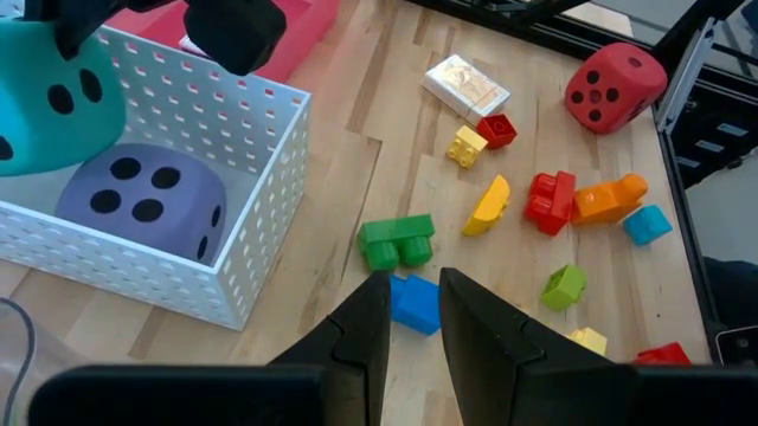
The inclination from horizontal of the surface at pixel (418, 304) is 2 degrees.
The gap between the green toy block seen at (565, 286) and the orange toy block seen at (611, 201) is 7.0 cm.
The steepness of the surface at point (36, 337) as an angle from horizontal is 0 degrees.
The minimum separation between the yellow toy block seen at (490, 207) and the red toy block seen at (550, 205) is 2.7 cm.
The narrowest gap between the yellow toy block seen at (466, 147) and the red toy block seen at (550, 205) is 6.3 cm.
